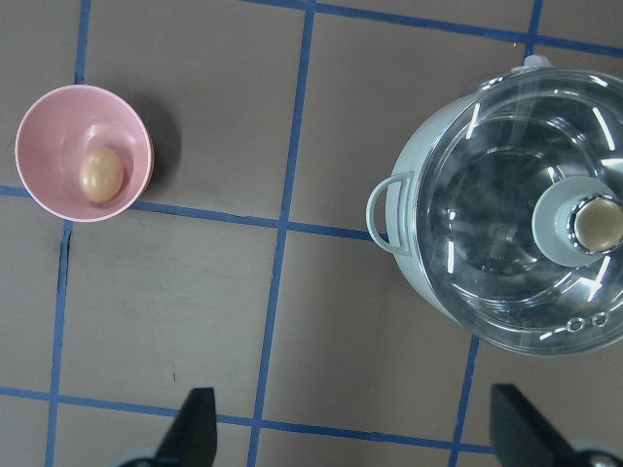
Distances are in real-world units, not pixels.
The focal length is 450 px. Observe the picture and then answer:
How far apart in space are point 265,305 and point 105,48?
0.334 meters

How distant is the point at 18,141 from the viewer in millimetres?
444

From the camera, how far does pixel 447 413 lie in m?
0.535

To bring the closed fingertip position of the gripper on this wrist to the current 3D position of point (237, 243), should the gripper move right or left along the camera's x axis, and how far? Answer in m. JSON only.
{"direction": "left", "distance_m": 0.101}

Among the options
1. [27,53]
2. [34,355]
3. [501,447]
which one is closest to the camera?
[501,447]

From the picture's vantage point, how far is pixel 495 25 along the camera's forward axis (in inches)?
19.23

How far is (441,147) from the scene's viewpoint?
379mm

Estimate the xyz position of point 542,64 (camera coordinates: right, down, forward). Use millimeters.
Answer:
(244, -181, 483)

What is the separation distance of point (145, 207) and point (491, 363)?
0.438 metres

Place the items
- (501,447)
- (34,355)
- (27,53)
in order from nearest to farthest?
(501,447)
(27,53)
(34,355)

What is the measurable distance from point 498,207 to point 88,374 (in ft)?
1.613

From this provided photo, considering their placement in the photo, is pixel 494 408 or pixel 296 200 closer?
pixel 494 408

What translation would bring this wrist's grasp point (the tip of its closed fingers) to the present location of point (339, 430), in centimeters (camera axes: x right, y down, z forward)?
(1.6, 17.7, 37.6)

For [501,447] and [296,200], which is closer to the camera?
[501,447]

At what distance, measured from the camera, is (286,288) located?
51.7cm

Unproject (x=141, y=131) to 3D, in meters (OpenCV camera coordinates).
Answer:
(-0.174, -0.101, 0.449)

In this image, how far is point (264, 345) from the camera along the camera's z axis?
52.4 cm

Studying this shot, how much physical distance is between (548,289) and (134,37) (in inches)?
19.82

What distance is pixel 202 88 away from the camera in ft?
1.618

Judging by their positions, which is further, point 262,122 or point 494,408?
point 262,122

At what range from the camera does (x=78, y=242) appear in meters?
0.510

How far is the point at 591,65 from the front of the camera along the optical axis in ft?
1.623

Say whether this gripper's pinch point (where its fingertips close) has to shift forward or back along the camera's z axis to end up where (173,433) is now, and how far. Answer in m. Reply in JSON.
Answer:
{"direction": "back", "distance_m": 0.043}

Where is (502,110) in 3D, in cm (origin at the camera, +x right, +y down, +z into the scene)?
(16.5, -10.8, 39.8)

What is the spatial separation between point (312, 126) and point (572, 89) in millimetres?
251

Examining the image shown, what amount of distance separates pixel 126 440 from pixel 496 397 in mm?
523

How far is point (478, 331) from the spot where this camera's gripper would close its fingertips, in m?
0.277
